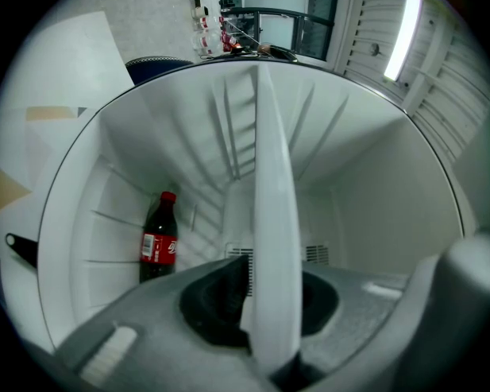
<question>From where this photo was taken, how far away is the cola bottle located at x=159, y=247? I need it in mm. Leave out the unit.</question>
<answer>164</answer>
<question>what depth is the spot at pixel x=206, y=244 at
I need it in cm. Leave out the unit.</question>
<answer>22</answer>
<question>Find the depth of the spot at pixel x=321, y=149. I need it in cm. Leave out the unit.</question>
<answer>16</answer>
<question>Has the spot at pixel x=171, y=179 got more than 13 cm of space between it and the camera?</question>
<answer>yep</answer>
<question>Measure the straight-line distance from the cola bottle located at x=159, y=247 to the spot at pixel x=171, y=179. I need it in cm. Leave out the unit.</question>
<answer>14</answer>
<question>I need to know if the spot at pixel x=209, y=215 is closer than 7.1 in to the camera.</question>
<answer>nope</answer>
